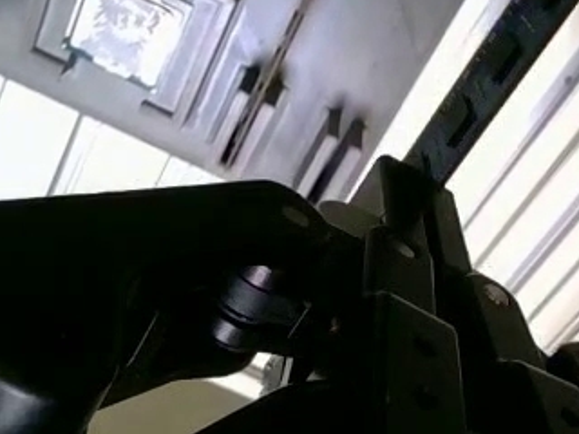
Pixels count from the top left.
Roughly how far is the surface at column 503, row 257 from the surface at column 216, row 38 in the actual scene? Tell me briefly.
Best guess: 15.5 centimeters.
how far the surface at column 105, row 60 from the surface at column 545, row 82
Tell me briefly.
16.6 centimeters
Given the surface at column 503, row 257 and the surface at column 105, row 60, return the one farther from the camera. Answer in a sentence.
It would be the surface at column 503, row 257.
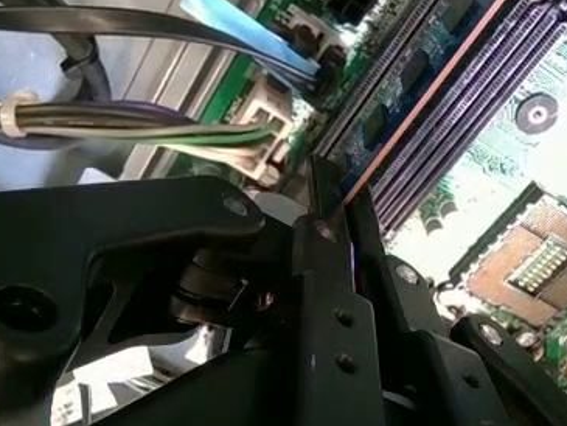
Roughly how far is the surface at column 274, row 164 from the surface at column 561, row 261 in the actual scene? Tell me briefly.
Best guess: 10.2 centimeters.
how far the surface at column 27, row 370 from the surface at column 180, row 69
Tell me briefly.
12.5 centimeters
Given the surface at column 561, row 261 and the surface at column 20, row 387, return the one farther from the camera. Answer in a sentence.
It would be the surface at column 561, row 261.
